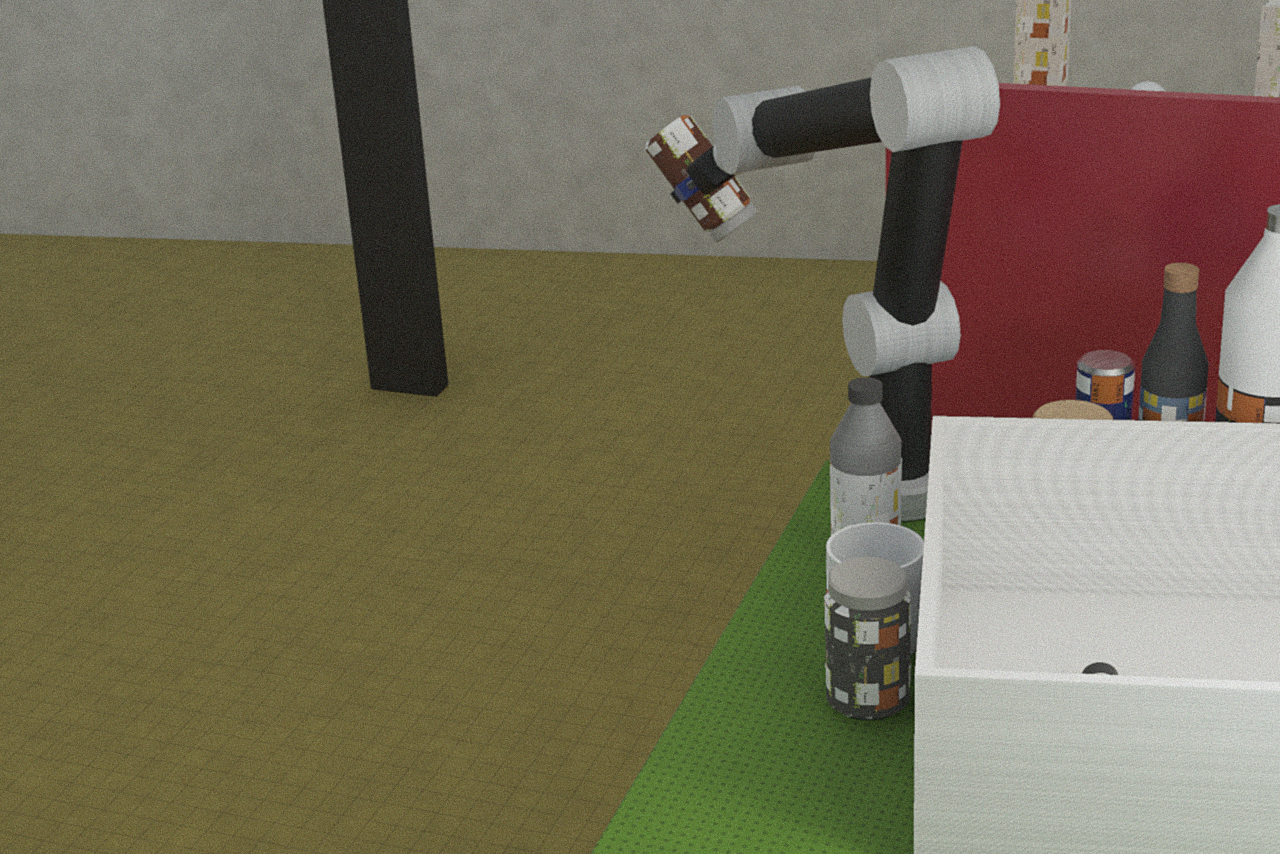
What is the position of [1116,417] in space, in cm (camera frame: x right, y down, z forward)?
(44.7, -0.9, 190.2)

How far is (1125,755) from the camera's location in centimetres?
139.0

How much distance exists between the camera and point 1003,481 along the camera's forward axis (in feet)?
5.729

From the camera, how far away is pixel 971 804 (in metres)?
1.428

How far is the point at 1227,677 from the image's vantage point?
165.8 cm

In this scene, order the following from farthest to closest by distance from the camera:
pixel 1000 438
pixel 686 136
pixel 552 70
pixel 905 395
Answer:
pixel 552 70 > pixel 686 136 > pixel 905 395 > pixel 1000 438

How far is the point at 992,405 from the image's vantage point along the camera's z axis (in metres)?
2.281

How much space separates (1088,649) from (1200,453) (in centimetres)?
19.0

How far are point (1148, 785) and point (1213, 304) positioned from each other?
34.28 inches

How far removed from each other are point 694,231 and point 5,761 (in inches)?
89.01

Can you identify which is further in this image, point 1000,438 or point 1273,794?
point 1000,438

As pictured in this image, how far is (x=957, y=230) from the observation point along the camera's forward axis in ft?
7.231

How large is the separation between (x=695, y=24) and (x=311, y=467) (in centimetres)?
141.0

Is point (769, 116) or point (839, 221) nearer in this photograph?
point (769, 116)

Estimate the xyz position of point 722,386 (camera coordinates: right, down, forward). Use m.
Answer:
(0.171, -0.084, 4.199)

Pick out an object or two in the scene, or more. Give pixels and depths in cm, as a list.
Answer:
- bottle (865,461): 177.2 cm

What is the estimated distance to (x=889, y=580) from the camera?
1.599 m

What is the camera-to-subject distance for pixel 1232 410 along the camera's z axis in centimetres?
179.7
